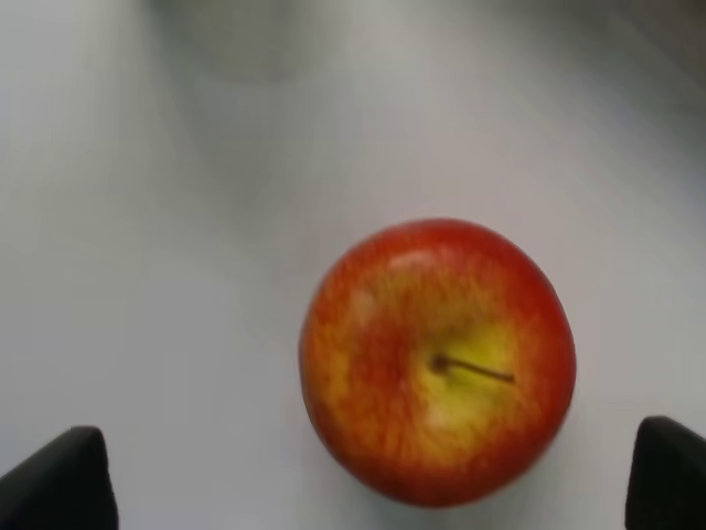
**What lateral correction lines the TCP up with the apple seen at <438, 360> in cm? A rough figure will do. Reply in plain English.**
2 cm right to line up with the apple seen at <438, 360>.

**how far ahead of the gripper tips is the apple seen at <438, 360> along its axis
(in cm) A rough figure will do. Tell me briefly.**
Approx. 5 cm.

